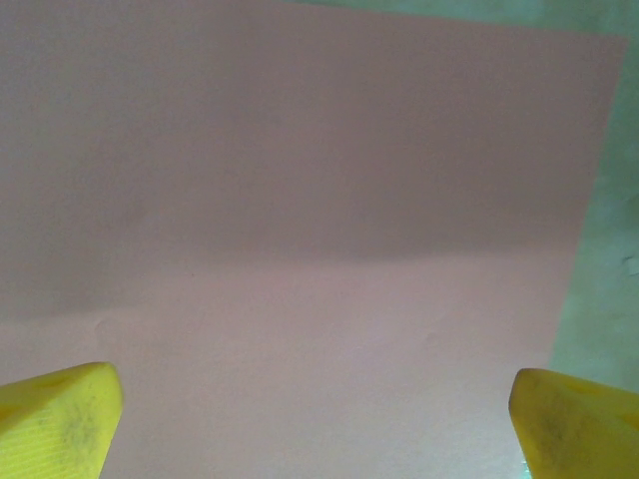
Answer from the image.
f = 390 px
Prompt: In the actual world, the surface at x=536, y=256 is how far from the sheet seen at x=301, y=200?
Response: 8.3cm

Prompt: Give me the range from the camera to the sheet seen at x=301, y=200.
Response: 11.4cm

Prompt: camera to the surface at x=560, y=158 distance pls
Response: 12.3cm

Prompt: Could you estimate how far the surface at x=536, y=256 is from the camera?
Response: 13.2cm

